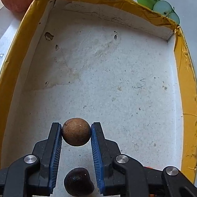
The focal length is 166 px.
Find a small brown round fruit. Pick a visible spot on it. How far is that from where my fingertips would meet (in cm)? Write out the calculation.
Where the fingertips would meet: at (75, 127), depth ≈ 13.1 cm
Small brown round fruit: at (76, 131), depth ≈ 10.8 cm
Forward = object depth - fingertip depth = 10.8 - 13.1 = -2.3 cm
Right of the fingertips ≈ 0.1 cm
Down from the fingertips ≈ -0.3 cm
Total distance = √(forward² + right² + down²) = √((-2.3)² + 0.1² + (-0.3)²) = 2.3 cm
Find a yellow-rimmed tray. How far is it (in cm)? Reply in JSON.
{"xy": [189, 80], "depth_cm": 16.2}
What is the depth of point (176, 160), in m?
0.150
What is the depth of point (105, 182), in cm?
6.5
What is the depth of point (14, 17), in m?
0.204
